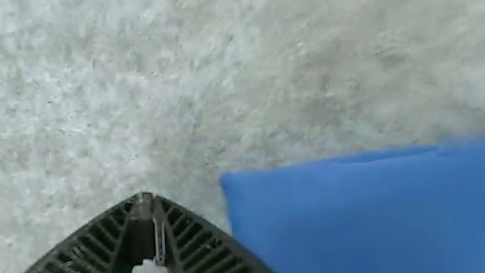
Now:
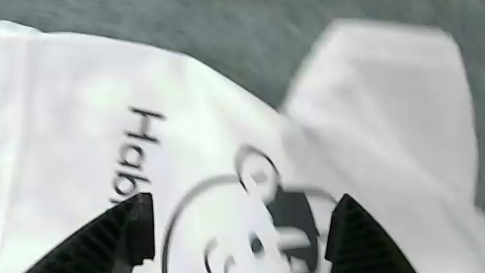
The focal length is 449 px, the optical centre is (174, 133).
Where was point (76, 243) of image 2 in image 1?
on the gripper
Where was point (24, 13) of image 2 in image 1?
out of view
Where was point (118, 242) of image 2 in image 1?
on the gripper
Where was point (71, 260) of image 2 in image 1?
on the gripper
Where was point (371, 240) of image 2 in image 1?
on the gripper
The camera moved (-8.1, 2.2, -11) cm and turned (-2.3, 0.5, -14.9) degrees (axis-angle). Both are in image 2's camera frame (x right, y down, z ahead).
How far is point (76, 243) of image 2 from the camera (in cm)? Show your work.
In image 1: it moves with the camera, so can't triangulate
Depth ≈ 10.4 cm
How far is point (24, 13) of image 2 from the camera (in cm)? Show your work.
In image 1: out of view, so can't triangulate
Depth ≈ 23.7 cm
